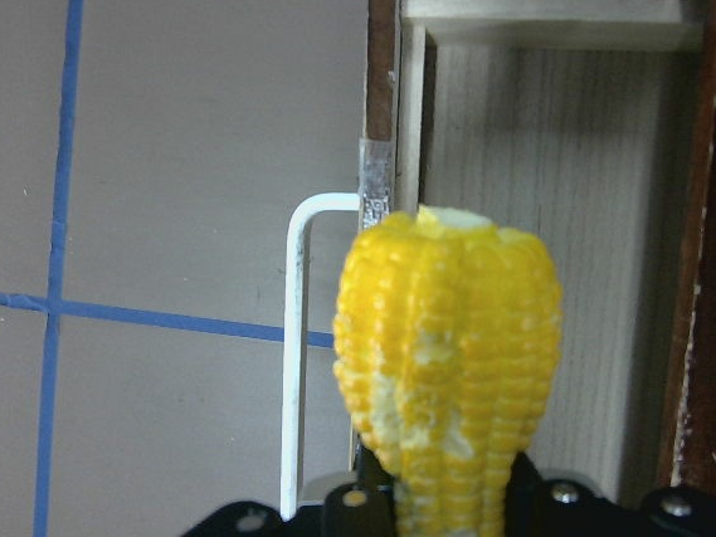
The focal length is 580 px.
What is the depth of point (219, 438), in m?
0.415
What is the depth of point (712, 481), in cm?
18.8
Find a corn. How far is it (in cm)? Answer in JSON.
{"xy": [448, 326], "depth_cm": 11.0}
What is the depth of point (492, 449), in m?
0.117
